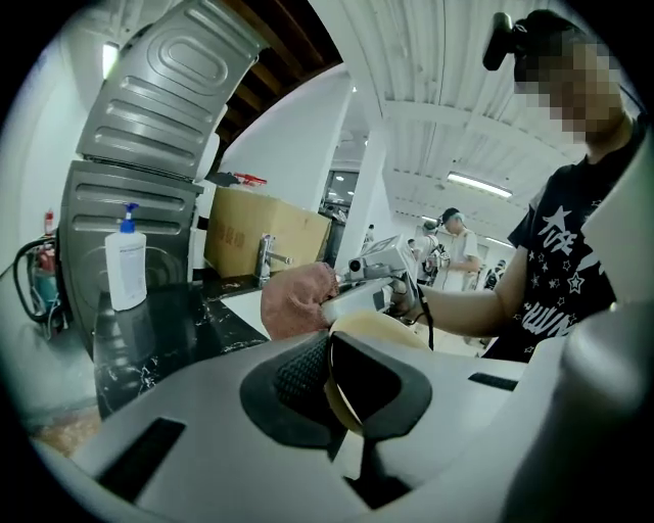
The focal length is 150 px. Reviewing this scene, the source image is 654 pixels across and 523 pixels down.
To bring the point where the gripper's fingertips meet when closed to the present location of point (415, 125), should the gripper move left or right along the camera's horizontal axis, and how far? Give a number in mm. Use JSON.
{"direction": "right", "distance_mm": 1238}

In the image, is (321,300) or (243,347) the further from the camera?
(243,347)

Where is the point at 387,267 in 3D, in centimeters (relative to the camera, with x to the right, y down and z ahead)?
(8.1, 1.2, 20.1)

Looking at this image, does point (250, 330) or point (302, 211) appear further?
point (302, 211)

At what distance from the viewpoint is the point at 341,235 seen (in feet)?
7.227

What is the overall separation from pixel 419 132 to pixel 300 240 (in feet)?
8.235

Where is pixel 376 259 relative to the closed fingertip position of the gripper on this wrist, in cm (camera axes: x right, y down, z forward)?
(6.3, -5.1, 10.9)

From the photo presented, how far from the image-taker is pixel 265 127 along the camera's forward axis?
142.2cm

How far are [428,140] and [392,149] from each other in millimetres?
735

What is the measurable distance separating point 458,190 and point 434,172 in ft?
2.826

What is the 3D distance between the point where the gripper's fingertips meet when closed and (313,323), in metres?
0.022

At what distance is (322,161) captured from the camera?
114.9 cm

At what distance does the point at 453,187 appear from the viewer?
108.27 inches

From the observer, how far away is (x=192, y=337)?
0.643ft

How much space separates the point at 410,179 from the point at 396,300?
4075 mm

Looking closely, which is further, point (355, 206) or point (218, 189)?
point (355, 206)

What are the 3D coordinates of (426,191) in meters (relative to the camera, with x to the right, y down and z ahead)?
(2.631, -1.786, 3.512)

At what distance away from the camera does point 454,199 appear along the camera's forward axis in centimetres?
324.9

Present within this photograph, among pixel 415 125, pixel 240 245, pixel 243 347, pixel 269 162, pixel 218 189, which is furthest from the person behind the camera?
pixel 415 125

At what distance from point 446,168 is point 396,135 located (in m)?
1.192

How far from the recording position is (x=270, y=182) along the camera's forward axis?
4.499ft

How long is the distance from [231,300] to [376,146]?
7.686 feet

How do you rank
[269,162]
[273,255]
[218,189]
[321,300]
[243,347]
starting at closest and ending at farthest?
[321,300] < [243,347] < [273,255] < [218,189] < [269,162]

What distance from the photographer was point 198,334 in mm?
209

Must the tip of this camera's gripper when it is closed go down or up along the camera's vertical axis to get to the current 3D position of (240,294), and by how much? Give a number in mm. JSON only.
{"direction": "down", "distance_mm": 56}

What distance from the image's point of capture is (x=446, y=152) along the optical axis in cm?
186.8

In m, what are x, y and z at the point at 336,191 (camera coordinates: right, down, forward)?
(0.317, -2.373, 5.197)
